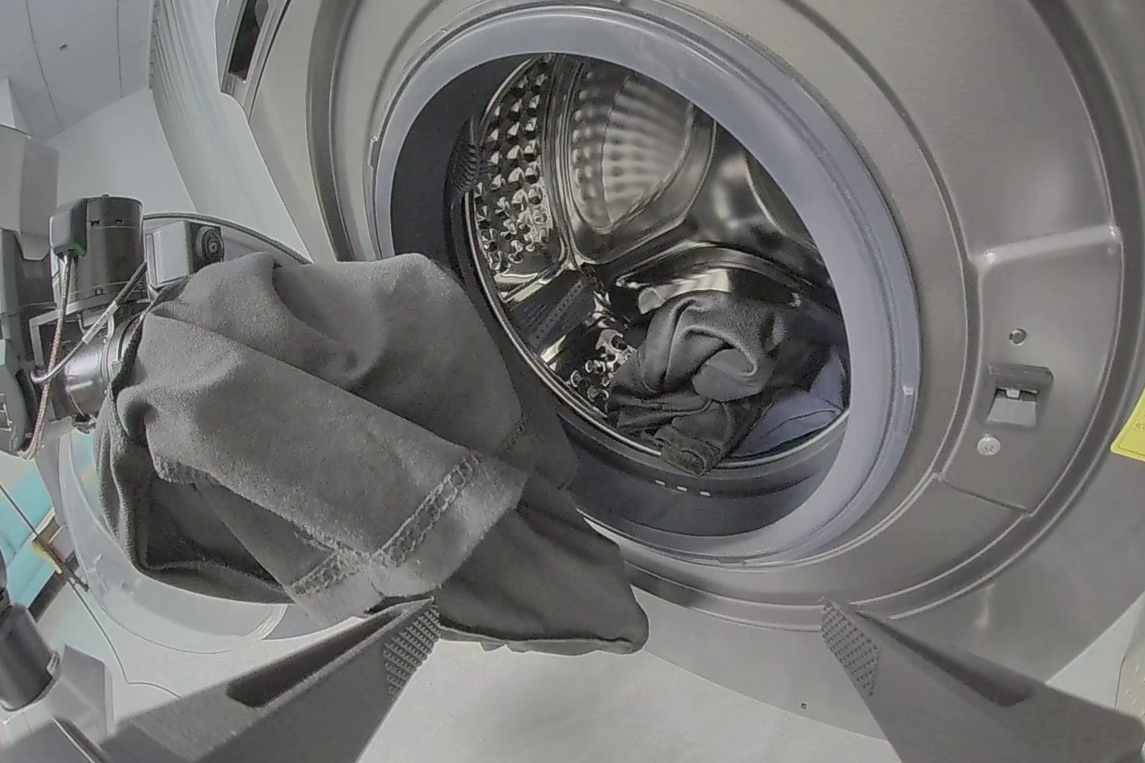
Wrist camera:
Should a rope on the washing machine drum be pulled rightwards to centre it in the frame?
no
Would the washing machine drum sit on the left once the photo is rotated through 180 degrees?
yes
